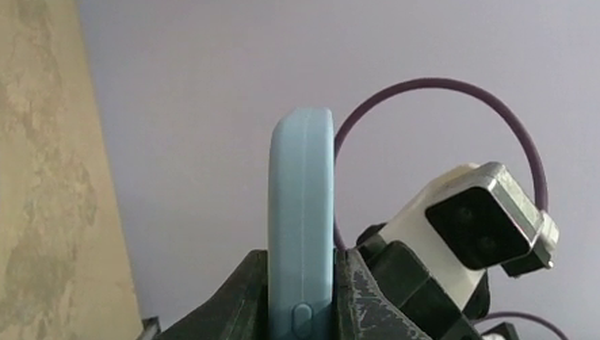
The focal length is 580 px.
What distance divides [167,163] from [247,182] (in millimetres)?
113

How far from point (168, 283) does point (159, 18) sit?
0.37m

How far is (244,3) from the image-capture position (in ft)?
2.64

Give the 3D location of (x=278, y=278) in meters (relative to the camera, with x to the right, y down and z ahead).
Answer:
(-0.004, 0.019, 0.104)

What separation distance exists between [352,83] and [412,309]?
578mm

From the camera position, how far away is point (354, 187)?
0.82 m

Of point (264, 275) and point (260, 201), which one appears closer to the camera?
point (264, 275)

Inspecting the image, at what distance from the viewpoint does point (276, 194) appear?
10.5 cm

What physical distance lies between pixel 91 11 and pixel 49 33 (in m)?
0.16

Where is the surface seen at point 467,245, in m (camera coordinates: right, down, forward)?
(0.082, 0.037, 0.278)

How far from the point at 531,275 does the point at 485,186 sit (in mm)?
649

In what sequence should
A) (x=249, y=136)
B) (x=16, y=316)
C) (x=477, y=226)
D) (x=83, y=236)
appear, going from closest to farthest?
1. (x=477, y=226)
2. (x=16, y=316)
3. (x=83, y=236)
4. (x=249, y=136)

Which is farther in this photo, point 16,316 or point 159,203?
point 159,203

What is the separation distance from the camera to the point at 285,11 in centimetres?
80.6

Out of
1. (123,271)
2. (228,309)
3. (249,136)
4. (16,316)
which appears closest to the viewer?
(228,309)

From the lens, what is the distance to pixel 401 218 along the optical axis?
28.3 centimetres

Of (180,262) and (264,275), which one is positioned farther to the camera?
(180,262)

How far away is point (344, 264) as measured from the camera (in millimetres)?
125

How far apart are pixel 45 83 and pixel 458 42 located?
53.2 cm

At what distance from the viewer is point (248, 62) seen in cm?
81.1

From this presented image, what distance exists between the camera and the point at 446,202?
27.2 cm

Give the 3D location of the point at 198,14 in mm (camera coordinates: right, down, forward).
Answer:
(-139, -214, 807)

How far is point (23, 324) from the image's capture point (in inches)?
19.47
